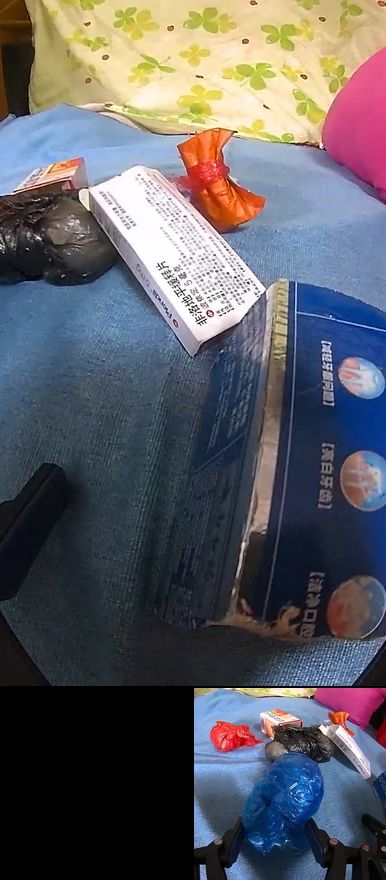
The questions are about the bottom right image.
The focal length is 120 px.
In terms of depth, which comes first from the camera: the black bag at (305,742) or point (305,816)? point (305,816)
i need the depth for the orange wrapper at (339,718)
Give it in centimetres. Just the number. 20
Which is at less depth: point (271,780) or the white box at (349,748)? point (271,780)
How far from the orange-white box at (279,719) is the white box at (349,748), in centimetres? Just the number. 13
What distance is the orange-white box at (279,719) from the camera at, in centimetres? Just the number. 18
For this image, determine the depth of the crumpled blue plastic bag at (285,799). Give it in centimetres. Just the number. 8
